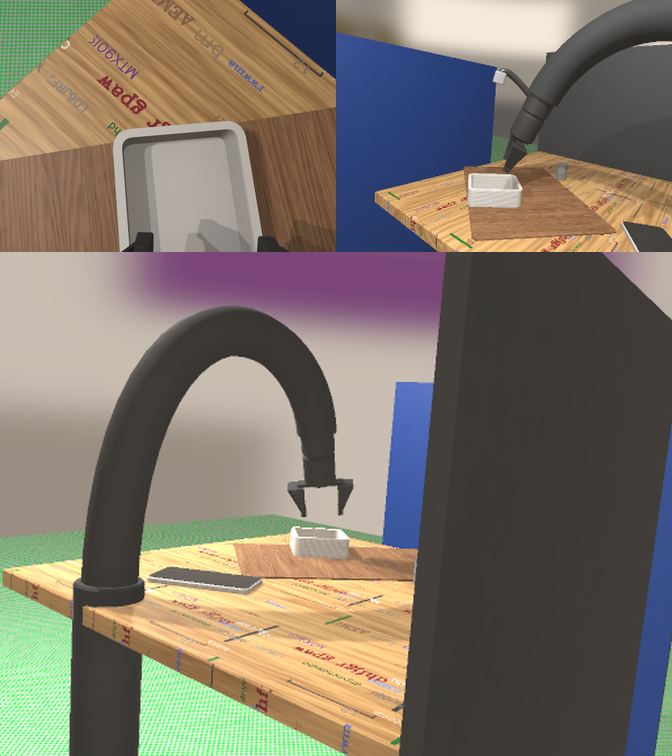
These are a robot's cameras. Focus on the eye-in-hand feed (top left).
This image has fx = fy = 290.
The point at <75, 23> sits 120.5 cm from the camera.
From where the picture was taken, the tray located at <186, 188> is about 25.0 cm away.
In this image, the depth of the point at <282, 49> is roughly 29.8 cm.
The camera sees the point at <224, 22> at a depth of 29.8 cm.
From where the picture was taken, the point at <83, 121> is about 25.9 cm away.
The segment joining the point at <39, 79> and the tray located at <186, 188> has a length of 16.6 cm.
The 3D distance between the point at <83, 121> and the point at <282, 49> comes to 21.2 cm.
